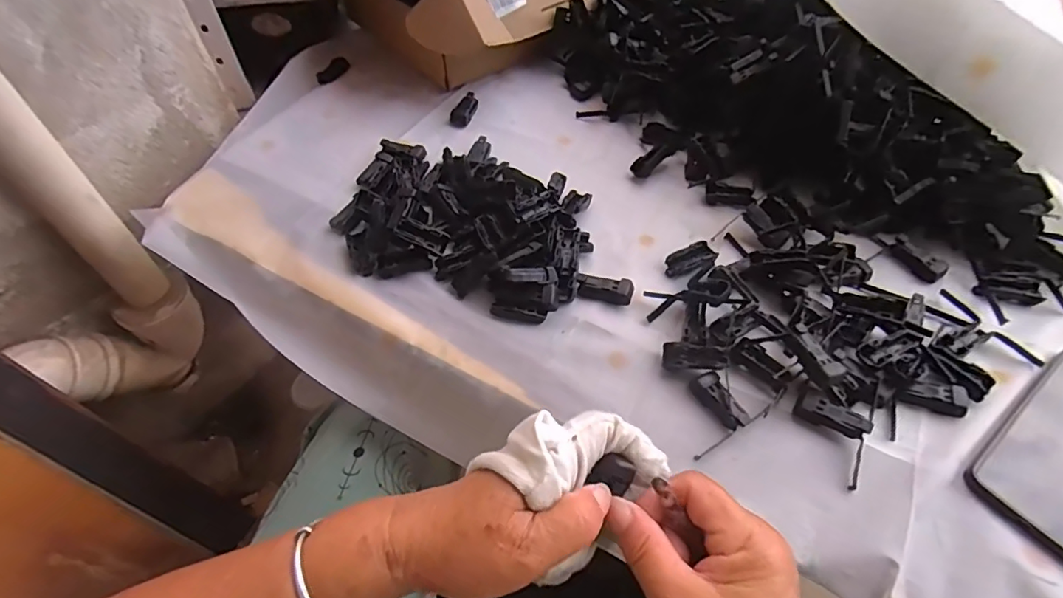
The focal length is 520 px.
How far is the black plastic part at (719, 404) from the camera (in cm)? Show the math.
Edges: (697, 376), (737, 428)
Actual span ≈ 4.9 cm
Span in pixels = √((737 − 697)² + (428 − 376)²) = 66 px
Depth = focal length × actual span / span in pixels = 520 × 4.9 / 66 = 38.6 cm
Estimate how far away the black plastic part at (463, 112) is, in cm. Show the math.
Edges: (474, 94), (451, 125)
Actual span ≈ 4.6 cm
Span in pixels = √((474 − 451)² + (125 − 94)²) = 39 px
Depth = focal length × actual span / span in pixels = 520 × 4.6 / 39 = 61.3 cm
